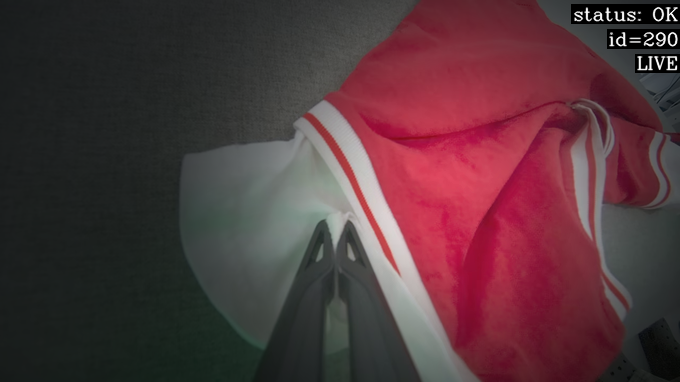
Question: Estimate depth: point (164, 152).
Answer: 110 millimeters

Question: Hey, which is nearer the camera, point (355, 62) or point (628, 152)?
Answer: point (355, 62)

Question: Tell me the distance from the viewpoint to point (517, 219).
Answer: 141 millimeters

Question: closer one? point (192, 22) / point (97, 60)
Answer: point (97, 60)

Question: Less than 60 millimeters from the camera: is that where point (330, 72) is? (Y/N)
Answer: N

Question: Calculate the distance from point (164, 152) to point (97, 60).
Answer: 58 millimeters

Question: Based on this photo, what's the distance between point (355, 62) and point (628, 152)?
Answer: 224 millimeters

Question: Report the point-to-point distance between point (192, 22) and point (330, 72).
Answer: 78 millimeters

